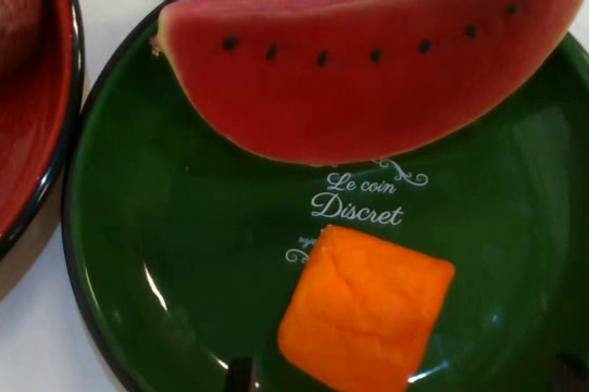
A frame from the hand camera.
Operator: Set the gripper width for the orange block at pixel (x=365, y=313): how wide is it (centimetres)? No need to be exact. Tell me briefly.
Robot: The estimated width of the orange block at pixel (x=365, y=313) is 5 cm.
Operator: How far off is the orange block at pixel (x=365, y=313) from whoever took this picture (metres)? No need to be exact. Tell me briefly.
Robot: In camera coordinates, the orange block at pixel (x=365, y=313) has a depth of 0.22 m.
